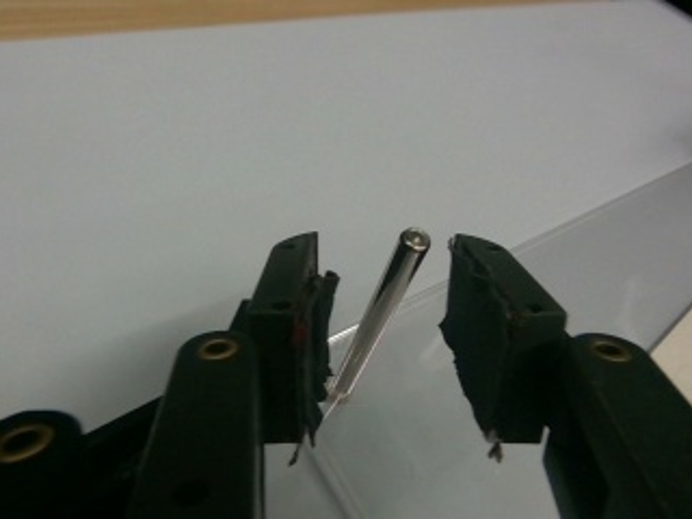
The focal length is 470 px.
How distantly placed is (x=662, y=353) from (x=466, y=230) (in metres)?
0.088

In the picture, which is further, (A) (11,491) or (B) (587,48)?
(B) (587,48)

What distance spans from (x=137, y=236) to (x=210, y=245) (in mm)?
24

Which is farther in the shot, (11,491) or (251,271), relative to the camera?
(251,271)

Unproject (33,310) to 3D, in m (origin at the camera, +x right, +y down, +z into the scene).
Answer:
(-0.089, 0.015, 0.132)

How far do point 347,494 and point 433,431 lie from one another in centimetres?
3.2

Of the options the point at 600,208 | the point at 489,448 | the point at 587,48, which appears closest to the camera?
the point at 489,448

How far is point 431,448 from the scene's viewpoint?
135mm

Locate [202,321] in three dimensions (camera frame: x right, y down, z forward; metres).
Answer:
(-0.044, 0.019, 0.142)

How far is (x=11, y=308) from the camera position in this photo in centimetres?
13.0

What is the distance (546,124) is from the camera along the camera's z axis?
269 millimetres

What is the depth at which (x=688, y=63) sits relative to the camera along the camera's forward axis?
0.393 metres

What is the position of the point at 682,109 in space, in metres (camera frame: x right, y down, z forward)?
(0.238, -0.107, 0.332)

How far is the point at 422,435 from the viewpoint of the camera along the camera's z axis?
13.7 centimetres

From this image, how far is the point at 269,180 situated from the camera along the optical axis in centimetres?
18.7

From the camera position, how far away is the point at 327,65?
25.1 centimetres

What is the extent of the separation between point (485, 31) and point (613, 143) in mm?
123

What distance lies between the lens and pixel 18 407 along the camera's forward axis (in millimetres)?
115

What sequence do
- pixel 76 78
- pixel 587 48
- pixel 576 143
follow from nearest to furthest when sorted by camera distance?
pixel 76 78 < pixel 576 143 < pixel 587 48

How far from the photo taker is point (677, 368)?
0.177 m

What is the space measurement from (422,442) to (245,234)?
90 millimetres

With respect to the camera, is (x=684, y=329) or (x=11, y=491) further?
(x=684, y=329)

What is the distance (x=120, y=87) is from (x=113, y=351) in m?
0.127
